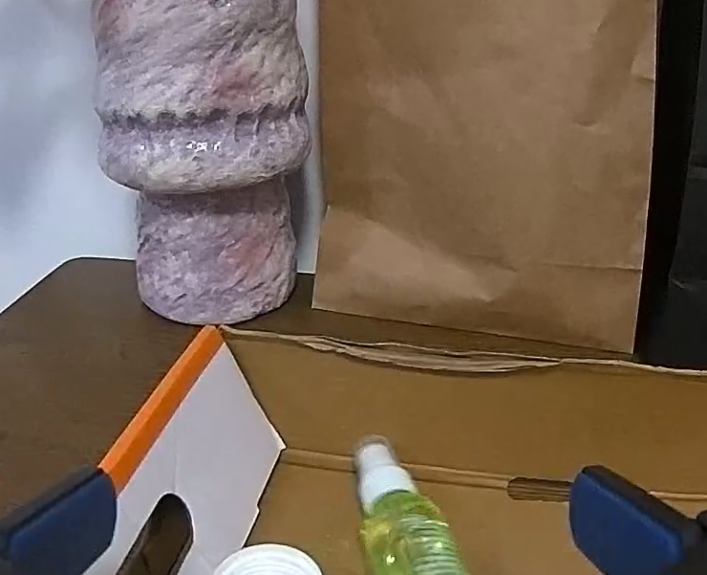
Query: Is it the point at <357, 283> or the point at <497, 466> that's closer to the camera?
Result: point at <497, 466>
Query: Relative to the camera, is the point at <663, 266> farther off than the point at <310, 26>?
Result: no
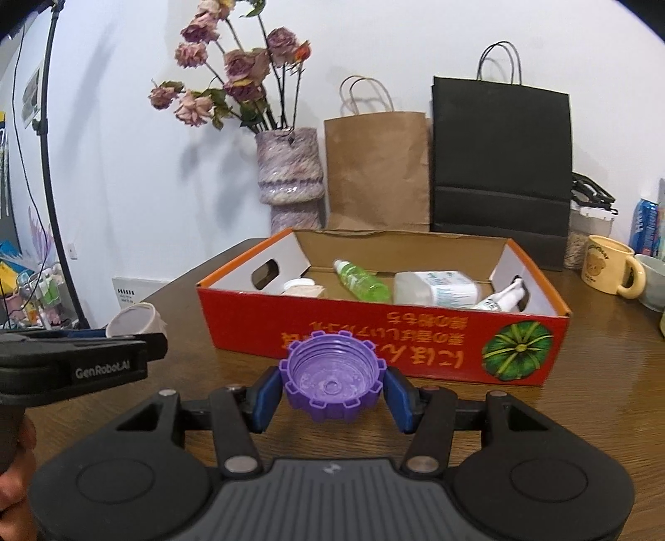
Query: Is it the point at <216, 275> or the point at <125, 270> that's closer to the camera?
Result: point at <216, 275>
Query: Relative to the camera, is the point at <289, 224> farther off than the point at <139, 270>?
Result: no
